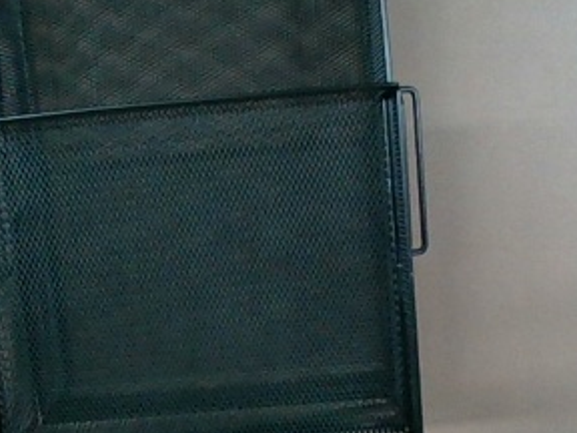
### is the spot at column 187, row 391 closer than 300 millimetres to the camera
No

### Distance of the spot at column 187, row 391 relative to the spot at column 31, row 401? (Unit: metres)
The distance is about 0.110 metres.

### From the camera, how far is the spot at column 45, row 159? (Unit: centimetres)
Its depth is about 53.8 centimetres.

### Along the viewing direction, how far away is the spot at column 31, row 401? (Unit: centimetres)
50.1 centimetres or so.

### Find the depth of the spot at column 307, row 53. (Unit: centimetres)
Close to 54.6 centimetres.

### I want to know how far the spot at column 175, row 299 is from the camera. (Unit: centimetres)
That's 55.2 centimetres.

